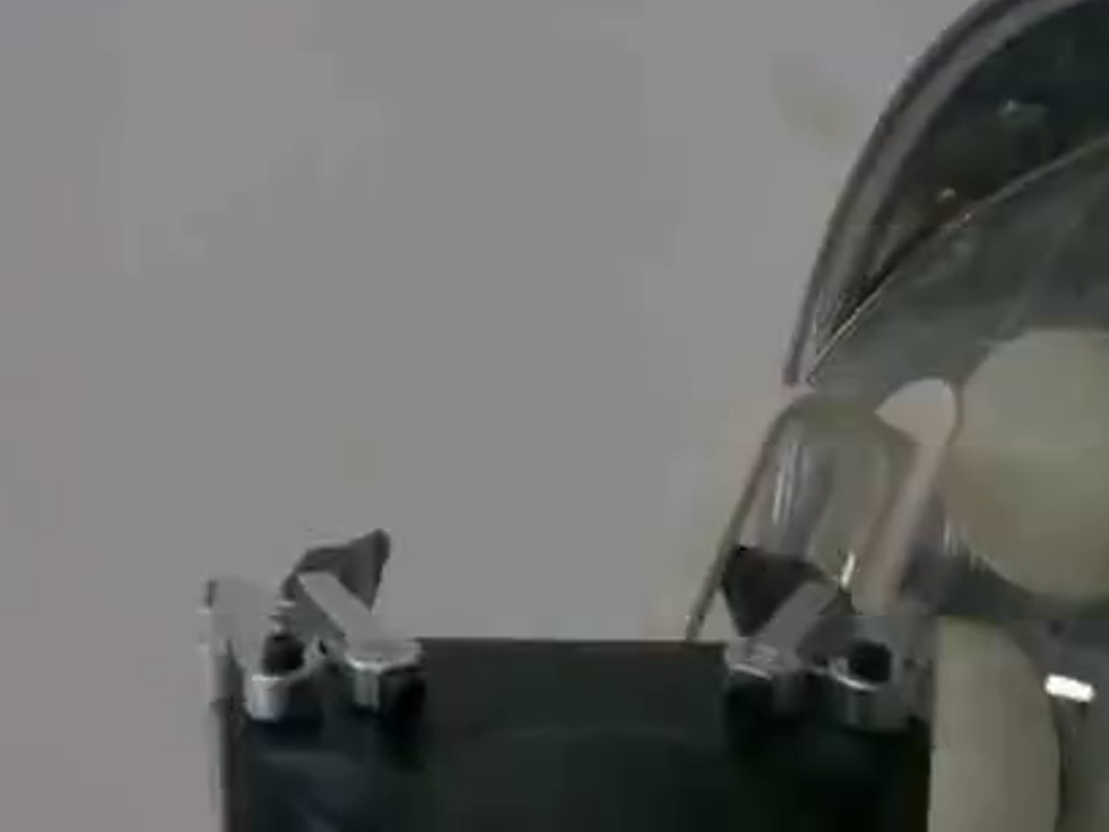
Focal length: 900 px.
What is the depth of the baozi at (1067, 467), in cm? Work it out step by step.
Physical size ~ 7.6 cm
Edge pixels: (1038, 595), (1098, 331)
Apparent size = sqrt((1098 - 1038)**2 + (595 - 331)**2) = 271 px
Depth = focal length * physical size / apparent size = 900 * 7.6 / 271 = 25.2 cm
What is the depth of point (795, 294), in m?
0.616
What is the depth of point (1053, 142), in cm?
27.0
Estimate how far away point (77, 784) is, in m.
0.525
